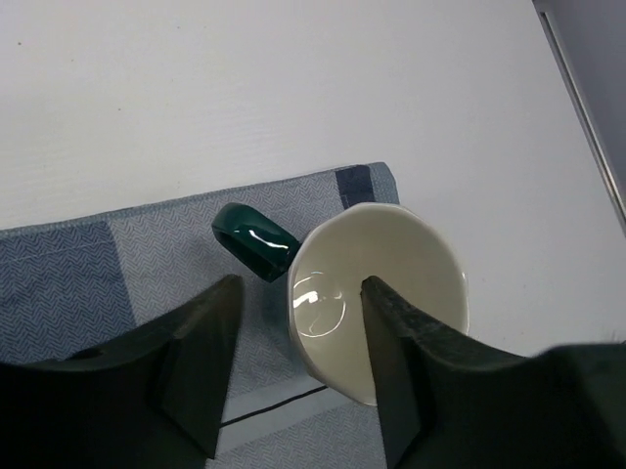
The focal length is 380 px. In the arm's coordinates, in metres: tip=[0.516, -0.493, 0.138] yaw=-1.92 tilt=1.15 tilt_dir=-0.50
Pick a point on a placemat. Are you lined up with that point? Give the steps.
Placemat: at (88, 278)
Going straight down, the gripper lands at: (298, 282)
Gap right in the picture ≈ -0.099 m
Gap up in the picture ≈ 0.011 m
Picture right, in the arm's axes = (cos(yaw), sin(yaw)) = (cos(-1.92), sin(-1.92)) = (-0.342, -0.940)
Picture up, in the arm's axes = (-sin(yaw), cos(yaw)) = (0.940, -0.342)
Move = gap right × picture right + gap up × picture up = -0.099 × (-0.342, -0.940) + 0.011 × (0.940, -0.342) = (0.044, 0.089) m
New position = tip + move = (0.516, -0.493) + (0.044, 0.089) = (0.560, -0.404) m
Distance to move = √(0.044² + 0.089²) = 0.099 m
Lined up (within 0.02 m)? 0.099 ≥ 0.02, so no
